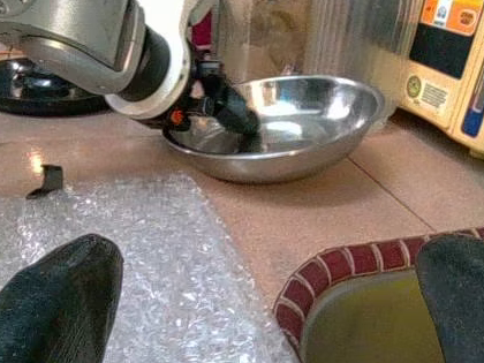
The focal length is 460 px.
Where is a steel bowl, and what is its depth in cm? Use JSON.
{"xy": [316, 116], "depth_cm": 39.6}
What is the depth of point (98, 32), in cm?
23.9
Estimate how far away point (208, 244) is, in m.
0.237
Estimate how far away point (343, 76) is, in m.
0.424
